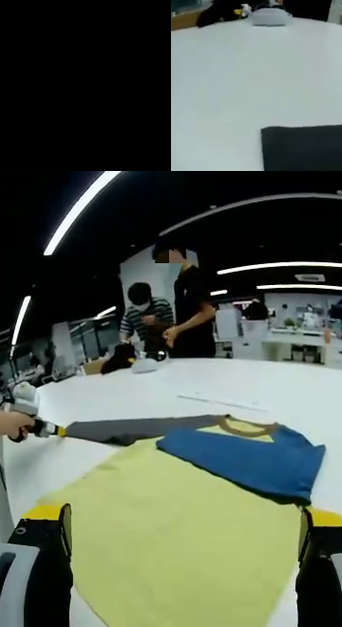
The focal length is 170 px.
Input: Of the two, point [186, 114] and point [186, 159], which is closest to the camera?
Output: I'd say point [186, 159].
Input: What's the depth to point [340, 57]?
Output: It's about 365 millimetres away.
Input: Of point [187, 100] and point [273, 56], which lies nearer to the camera?
Output: Looks like point [187, 100].
Input: how far is point [186, 114] from point [239, 96] in real life
Output: The distance is about 76 millimetres.
Input: Say which is nearer to the lens: point [292, 70] or point [239, 96].
Output: I'd say point [239, 96].
Input: So how far is point [340, 57] from point [186, 159]?
Output: Best guess: 375 millimetres.
Input: How much is the distance from point [187, 100] to point [292, 70]?
Output: About 184 millimetres.
